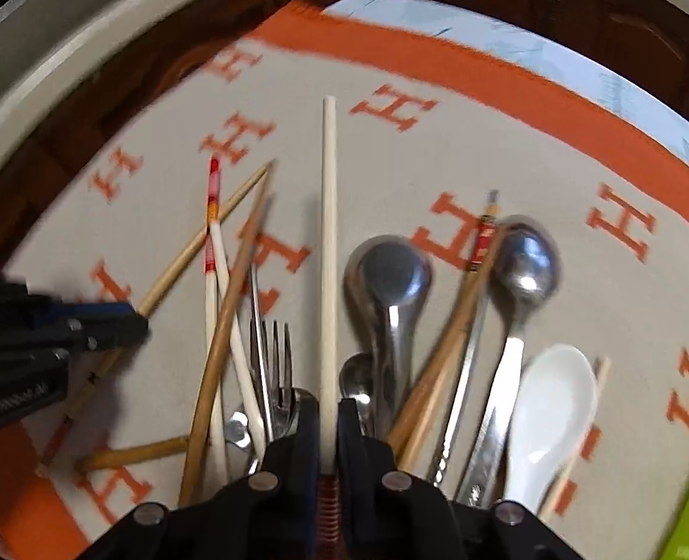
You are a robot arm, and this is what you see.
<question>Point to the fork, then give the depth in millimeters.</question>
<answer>276,394, 160 millimetres</answer>
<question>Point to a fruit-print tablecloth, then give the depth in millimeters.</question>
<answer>This photo doesn't show any fruit-print tablecloth.</answer>
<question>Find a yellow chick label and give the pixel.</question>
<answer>I don't see any yellow chick label in this image.</answer>
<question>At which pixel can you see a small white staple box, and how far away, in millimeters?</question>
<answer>I can't see the small white staple box here.</answer>
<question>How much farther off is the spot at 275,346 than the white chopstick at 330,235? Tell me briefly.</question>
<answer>Roughly 25 millimetres.</answer>
